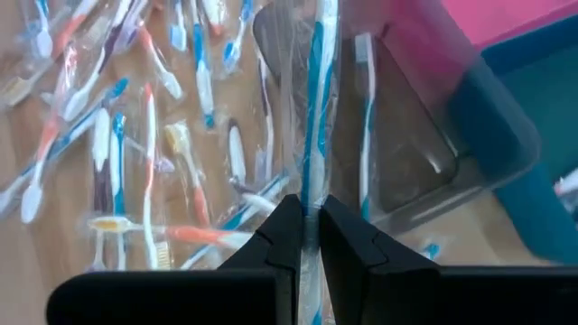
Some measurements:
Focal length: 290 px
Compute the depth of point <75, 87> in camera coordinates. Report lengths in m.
0.294
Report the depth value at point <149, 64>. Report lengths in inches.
12.0
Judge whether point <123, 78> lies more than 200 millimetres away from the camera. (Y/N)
Y
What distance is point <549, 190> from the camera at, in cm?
19.9
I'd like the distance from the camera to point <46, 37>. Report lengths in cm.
31.3
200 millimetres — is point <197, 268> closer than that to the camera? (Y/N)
N
